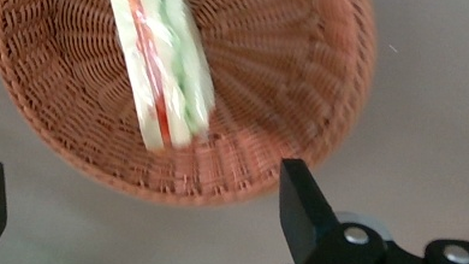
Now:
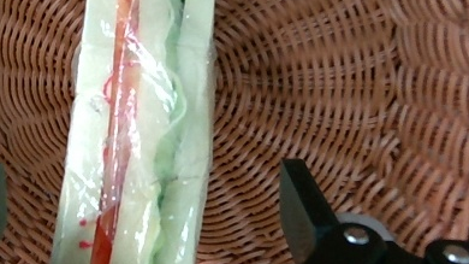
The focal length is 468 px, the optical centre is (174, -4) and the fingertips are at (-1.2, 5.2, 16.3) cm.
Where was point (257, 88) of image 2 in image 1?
[228, 17]
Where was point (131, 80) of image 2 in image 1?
[148, 37]
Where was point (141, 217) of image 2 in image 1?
[172, 95]
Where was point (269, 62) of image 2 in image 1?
[228, 0]
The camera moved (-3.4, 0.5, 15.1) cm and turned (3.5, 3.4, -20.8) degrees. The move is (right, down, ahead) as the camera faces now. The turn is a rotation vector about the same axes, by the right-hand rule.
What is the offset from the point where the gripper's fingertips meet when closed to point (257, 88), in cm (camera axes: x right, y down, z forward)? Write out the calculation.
Match in image 1: (228, 17)
Lens distortion: small
With the camera's turn undone = (228, 17) rotated by (-3.5, -3.4, 20.8) degrees = (185, 58)
Shift in x = 185 - 257 = -72 px
Pixels from centre = 185 - 174 = 11 px
Depth = (focal length * move right - pixels from centre * move ahead) / shift = (468 * (-3.4) - 11 * 15.1) / (-72) = (-1591.2 - 166.1) / (-72) = -1757.3 / (-72) = 24.4 cm
Right of the camera = (x - centre x) * depth / focal length = (257 - 174) * 24.4 / 468 = 4.3 cm
Down from the camera = (y - centre y) * depth / focal length = (88 - (-4)) * 24.4 / 468 = 4.8 cm
From the fingertips = (right, down, depth) - fingertips = (4.3, 4.8, 24.4) - (-1.2, 5.2, 16.3) = (5.5, -0.4, 8.1) cm
Between the fingers? no
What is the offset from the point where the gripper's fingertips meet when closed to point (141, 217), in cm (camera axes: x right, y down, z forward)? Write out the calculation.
Match in image 1: (172, 95)
Lens distortion: small
With the camera's turn undone = (172, 95) rotated by (-3.5, -3.4, 20.8) degrees = (104, 113)
Shift in y = 113 - 217 = -104 px
Pixels from centre = 113 - (-4) = 117 px
Depth = (focal length * move down - pixels from centre * move ahead) / shift = (468 * 0.5 - 117 * 15.1) / (-104) = (234 - 1766.7) / (-104) = -1532.7 / (-104) = 14.7 cm
Right of the camera = (x - centre x) * depth / focal length = (141 - 174) * 14.7 / 468 = -1.0 cm
Down from the camera = (y - centre y) * depth / focal length = (217 - (-4)) * 14.7 / 468 = 6.9 cm
From the fingertips = (right, down, depth) - fingertips = (-1.0, 6.9, 14.7) - (-1.2, 5.2, 16.3) = (0.2, 1.7, -1.6) cm
Between the fingers? maybe
